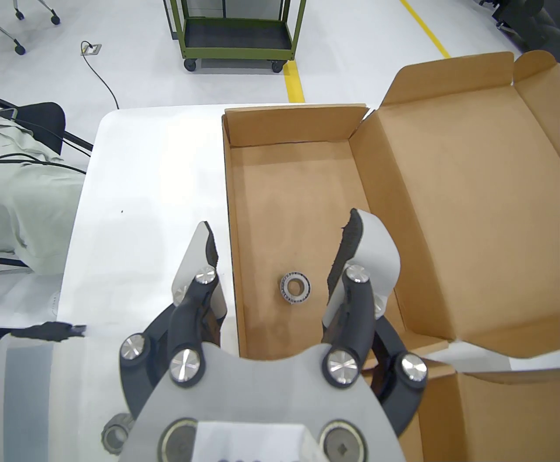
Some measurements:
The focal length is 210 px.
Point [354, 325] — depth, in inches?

2.6 in

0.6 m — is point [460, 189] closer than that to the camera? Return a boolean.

True

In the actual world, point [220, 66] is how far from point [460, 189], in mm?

1485 mm

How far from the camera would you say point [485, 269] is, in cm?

20.5 cm

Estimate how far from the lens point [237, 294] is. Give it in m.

0.212 m

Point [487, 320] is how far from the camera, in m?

0.191 m

